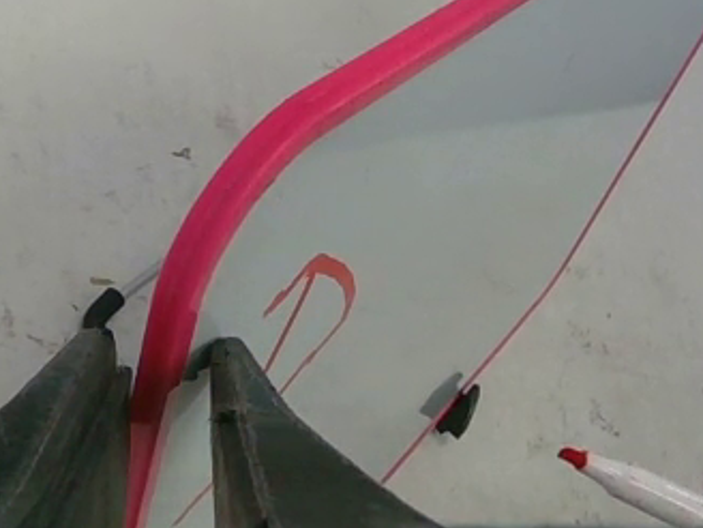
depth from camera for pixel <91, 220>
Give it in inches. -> ~16.6 inches
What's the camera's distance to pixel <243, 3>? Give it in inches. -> ~21.5 inches
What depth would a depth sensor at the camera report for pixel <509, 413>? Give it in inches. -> ~22.5 inches
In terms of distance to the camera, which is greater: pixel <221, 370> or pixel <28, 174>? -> Pixel <28, 174>
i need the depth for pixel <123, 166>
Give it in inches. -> ~17.5 inches
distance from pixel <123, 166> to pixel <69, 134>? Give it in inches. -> ~1.2 inches
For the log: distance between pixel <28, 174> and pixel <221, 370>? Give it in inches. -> ~12.5 inches
